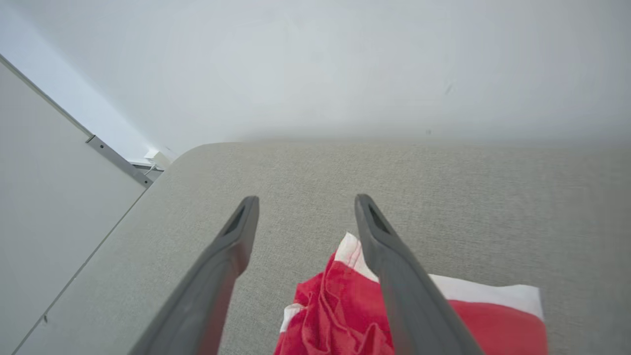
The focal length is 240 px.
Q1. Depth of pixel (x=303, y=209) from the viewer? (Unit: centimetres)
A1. approximately 32.1 cm

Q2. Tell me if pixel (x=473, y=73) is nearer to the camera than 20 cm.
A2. no

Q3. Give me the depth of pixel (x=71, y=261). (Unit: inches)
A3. approximately 34.5 in

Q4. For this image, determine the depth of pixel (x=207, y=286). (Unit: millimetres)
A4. approximately 68 mm

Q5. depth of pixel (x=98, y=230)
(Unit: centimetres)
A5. approximately 97.0 cm

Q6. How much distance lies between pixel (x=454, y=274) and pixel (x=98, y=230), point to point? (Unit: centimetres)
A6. approximately 127.2 cm

